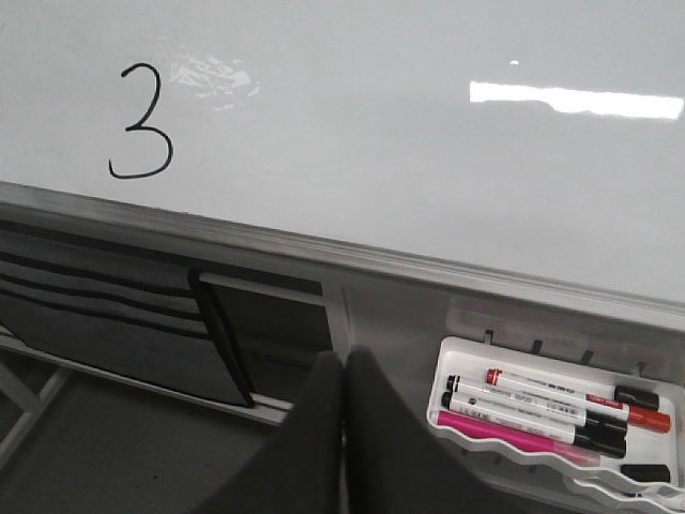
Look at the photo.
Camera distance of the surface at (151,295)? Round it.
Approximately 22 in
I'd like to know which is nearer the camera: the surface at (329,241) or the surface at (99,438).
The surface at (329,241)
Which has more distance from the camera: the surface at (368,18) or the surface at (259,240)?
The surface at (259,240)
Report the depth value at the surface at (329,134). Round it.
Approximately 14 in
